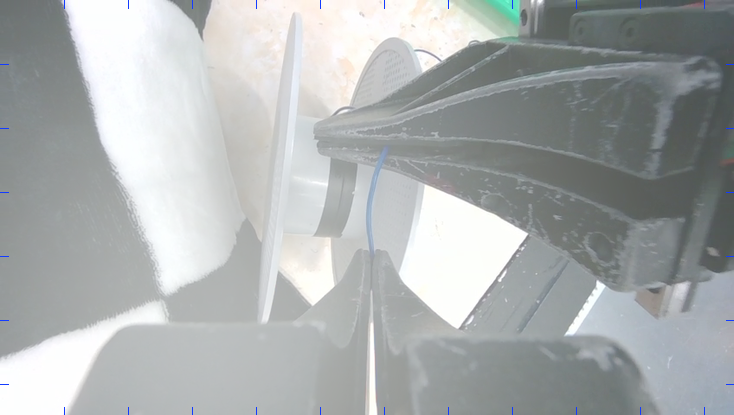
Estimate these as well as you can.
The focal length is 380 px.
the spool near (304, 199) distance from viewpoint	0.225 meters
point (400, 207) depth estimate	0.193 meters
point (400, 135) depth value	0.127 meters
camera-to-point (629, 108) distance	0.074 meters
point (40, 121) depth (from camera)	0.153 meters
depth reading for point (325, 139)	0.149 meters
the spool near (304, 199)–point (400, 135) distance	0.112 meters
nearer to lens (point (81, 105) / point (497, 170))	point (497, 170)
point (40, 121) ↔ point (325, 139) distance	0.119 meters
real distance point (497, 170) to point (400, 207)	0.085 meters
